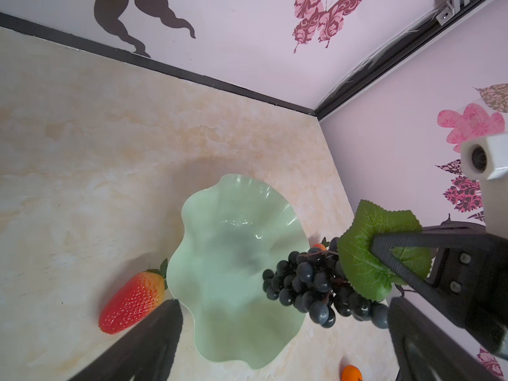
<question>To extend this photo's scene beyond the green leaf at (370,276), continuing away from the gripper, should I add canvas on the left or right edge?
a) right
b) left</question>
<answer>a</answer>
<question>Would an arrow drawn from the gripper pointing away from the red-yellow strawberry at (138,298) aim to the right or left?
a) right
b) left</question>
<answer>a</answer>
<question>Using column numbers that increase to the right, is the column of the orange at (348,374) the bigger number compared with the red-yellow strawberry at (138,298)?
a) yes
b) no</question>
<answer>a</answer>
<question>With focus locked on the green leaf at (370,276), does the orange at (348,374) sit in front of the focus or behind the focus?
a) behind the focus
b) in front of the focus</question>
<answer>a</answer>
